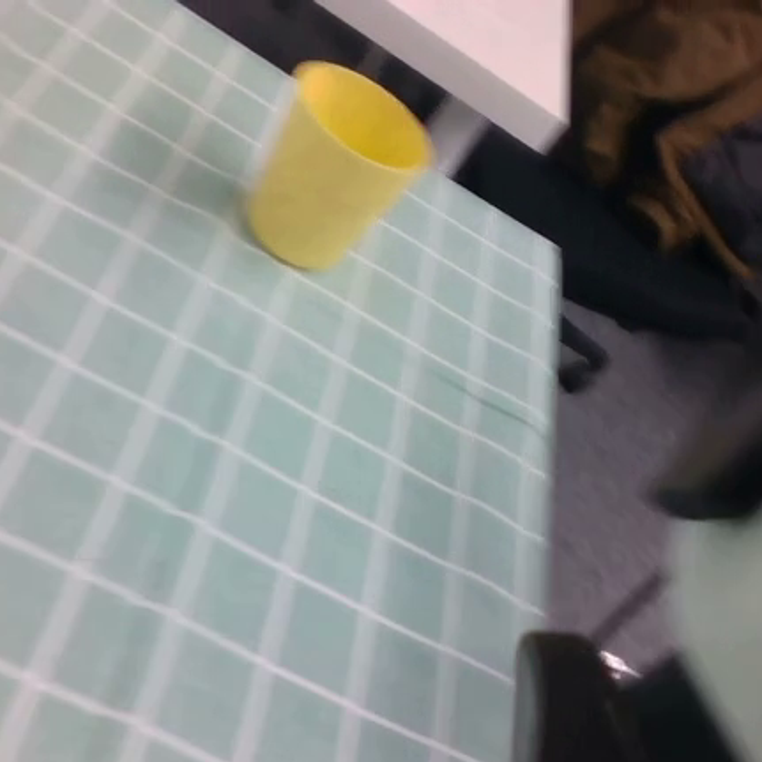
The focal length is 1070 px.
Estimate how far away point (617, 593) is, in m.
1.717
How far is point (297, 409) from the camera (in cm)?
51.0
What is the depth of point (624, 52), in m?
1.499
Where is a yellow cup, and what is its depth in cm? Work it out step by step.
Location: (336, 186)
Endpoints: (307, 267), (375, 83)
Apparent size = sqrt((375 - 307)^2 + (267 - 83)^2) = 196 px
Physical size ≈ 10.1 cm
Depth = focal length * physical size / apparent size = 1070 * 10.1 / 196 = 55.1 cm
